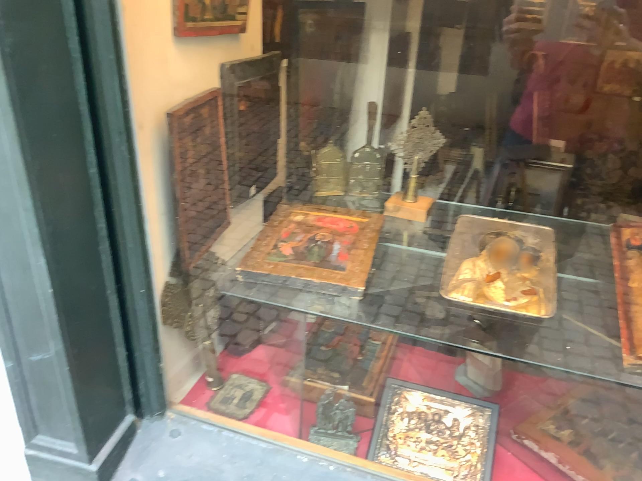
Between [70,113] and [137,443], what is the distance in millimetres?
760

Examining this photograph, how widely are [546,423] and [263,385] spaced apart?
71cm

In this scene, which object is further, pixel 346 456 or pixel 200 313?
pixel 200 313

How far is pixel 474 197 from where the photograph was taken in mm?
840

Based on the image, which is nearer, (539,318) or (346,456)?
(539,318)

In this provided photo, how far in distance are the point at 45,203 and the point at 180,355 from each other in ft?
2.19

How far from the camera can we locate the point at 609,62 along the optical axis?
0.70 metres

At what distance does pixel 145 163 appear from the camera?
3.55 feet

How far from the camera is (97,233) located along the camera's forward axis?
40.2 inches

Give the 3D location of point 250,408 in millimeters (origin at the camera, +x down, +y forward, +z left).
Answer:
(428, 1353, 165)

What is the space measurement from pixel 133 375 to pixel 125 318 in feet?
0.52

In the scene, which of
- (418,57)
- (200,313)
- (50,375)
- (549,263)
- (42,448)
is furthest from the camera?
(200,313)

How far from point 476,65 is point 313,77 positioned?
0.25 metres

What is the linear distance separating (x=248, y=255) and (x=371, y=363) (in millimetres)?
342

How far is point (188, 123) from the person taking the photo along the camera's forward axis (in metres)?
1.16

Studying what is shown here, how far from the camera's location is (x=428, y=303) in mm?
1053

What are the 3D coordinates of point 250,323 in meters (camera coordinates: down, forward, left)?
(0.22, 1.41, 0.17)

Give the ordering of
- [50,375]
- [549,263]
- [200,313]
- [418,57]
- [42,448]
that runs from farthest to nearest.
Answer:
[200,313] → [42,448] → [50,375] → [549,263] → [418,57]

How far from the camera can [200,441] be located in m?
1.22

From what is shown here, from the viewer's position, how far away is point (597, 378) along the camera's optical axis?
0.93m

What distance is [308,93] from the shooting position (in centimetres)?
85

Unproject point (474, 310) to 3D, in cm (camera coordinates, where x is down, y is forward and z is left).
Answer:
(14, 104, -31)
